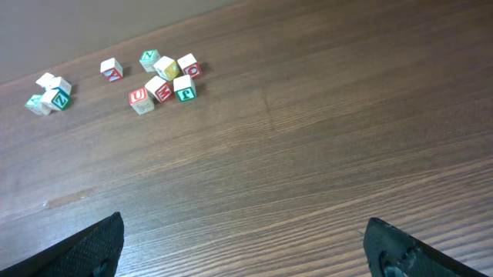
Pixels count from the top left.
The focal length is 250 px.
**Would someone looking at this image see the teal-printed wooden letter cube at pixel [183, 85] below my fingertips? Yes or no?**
No

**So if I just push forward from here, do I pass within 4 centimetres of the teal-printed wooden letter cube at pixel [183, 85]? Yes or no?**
No

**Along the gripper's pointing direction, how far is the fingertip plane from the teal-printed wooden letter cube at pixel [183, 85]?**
Approx. 345 millimetres

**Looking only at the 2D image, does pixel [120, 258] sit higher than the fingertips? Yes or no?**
No

